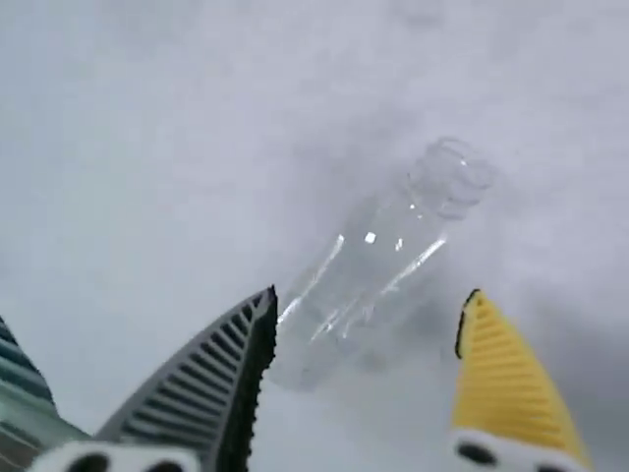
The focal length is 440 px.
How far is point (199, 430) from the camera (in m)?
0.082
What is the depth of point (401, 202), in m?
0.161
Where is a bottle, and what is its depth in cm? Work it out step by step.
Position in the image: (371, 277)
Edges: (337, 233), (420, 306)
Apparent size = √((420 - 337)² + (306 - 233)²) = 111 px
True size ≈ 4.6 cm
Depth = focal length · true size / apparent size = 440 · 4.6 / 111 = 18.2 cm
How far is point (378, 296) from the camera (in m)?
0.191
